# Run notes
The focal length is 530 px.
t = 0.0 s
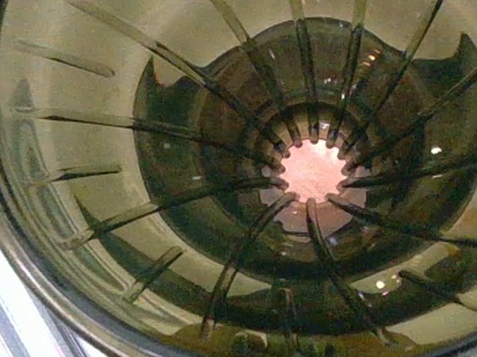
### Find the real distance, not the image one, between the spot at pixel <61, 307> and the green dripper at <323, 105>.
11.5 centimeters.

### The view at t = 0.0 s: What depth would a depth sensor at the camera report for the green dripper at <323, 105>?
16.4 centimeters.

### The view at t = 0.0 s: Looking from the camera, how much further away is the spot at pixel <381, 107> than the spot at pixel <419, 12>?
2.7 centimeters.

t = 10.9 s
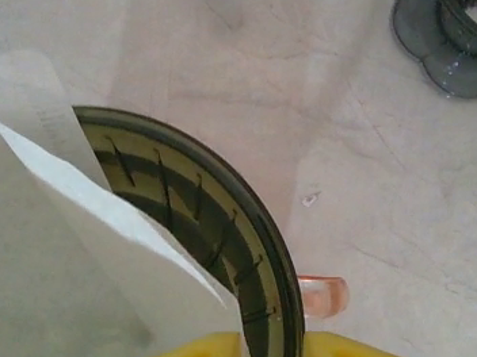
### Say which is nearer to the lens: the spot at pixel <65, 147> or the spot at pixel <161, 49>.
The spot at pixel <65, 147>.

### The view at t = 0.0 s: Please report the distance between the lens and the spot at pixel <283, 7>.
13.8 centimeters.

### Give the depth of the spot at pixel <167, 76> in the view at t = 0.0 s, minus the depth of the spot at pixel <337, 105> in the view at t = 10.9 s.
-15.6 centimeters.

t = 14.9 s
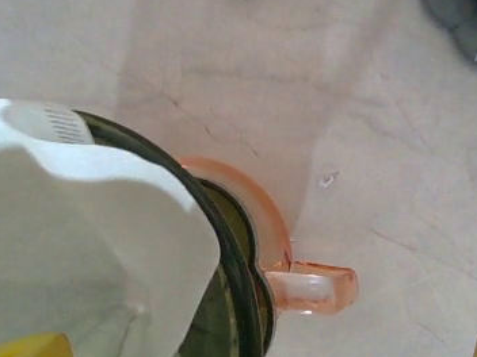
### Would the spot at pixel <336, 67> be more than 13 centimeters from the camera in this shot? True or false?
True.

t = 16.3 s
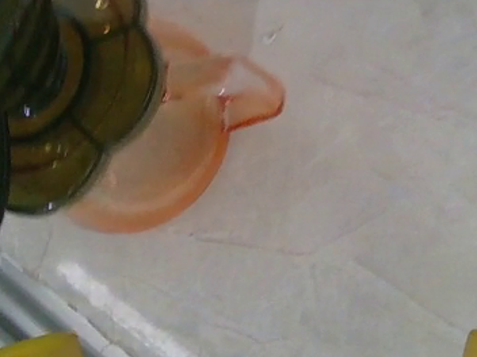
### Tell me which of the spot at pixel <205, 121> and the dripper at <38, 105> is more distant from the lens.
The spot at pixel <205, 121>.

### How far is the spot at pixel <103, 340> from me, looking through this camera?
25.4 centimeters.

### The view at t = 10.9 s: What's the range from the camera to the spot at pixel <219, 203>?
12.9 centimeters.

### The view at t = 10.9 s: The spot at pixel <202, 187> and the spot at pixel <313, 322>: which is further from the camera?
The spot at pixel <313, 322>.

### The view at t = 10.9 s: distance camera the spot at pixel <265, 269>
12.3 centimeters.

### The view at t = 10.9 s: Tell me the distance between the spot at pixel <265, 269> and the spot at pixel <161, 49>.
20.3 centimeters.

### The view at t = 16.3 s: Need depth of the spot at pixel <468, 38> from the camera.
23.2 centimeters.

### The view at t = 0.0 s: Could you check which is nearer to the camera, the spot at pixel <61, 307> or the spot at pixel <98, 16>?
The spot at pixel <61, 307>.

